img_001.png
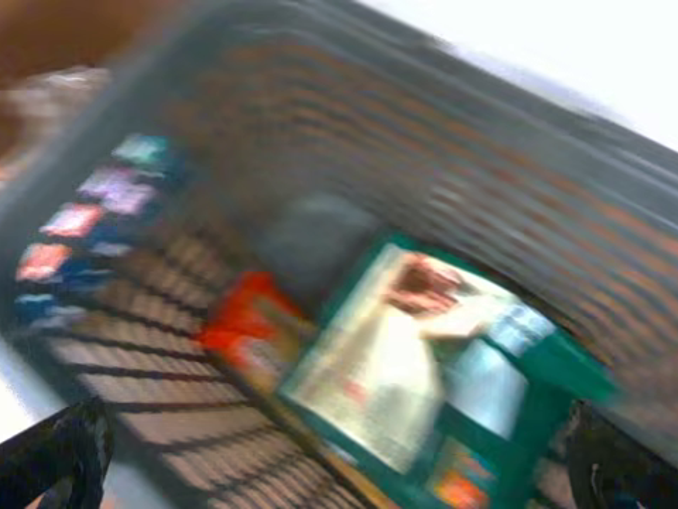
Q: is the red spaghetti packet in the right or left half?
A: left
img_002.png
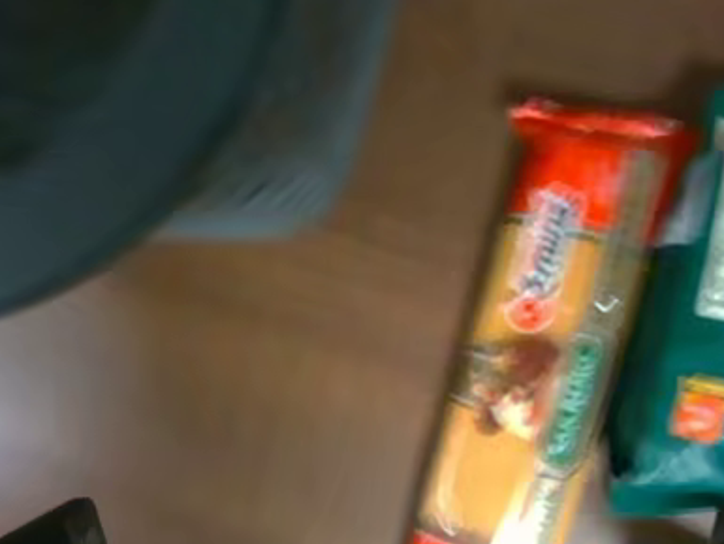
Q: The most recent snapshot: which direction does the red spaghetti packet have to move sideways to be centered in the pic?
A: left
